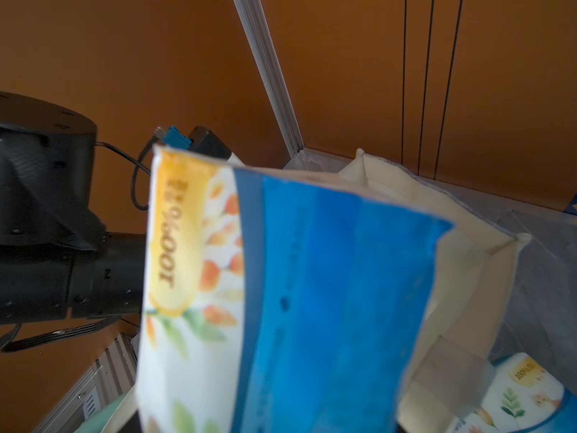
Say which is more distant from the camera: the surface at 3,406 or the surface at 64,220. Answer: The surface at 3,406.
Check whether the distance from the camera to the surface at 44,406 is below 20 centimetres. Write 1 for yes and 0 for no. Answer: 0
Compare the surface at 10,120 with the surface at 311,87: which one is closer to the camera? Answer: The surface at 10,120.
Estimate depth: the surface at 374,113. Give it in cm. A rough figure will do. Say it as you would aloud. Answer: Fifty-nine centimetres.
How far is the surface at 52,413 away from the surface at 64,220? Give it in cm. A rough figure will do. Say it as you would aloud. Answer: Seventy-two centimetres.
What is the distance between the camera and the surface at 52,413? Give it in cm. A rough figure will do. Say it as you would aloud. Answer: Fifty-one centimetres.
